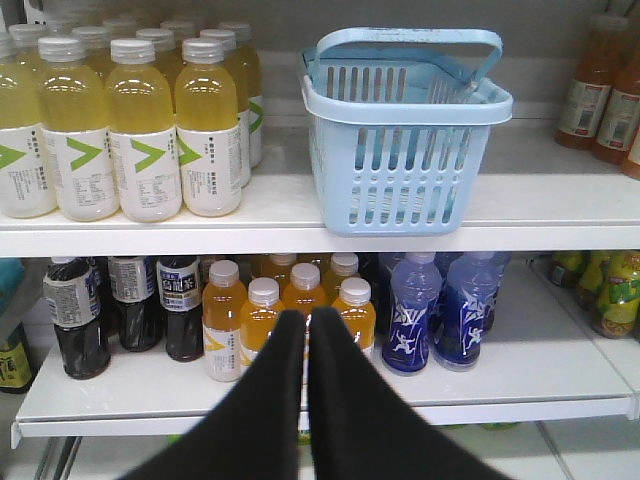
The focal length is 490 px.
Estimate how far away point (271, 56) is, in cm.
80.1
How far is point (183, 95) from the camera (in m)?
0.493
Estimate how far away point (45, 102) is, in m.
0.472
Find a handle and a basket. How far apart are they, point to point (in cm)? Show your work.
Handle: at (363, 34), depth ≈ 41.8 cm
Basket: at (403, 115), depth ≈ 43.4 cm
Offset across the image ≈ 7.5 cm
Depth offset = 43.4 − 41.8 = 1.6 cm
Straight-line distance = √(offset across the image² + depth offset²) = √(7.5² + 1.6²) = 7.7 cm
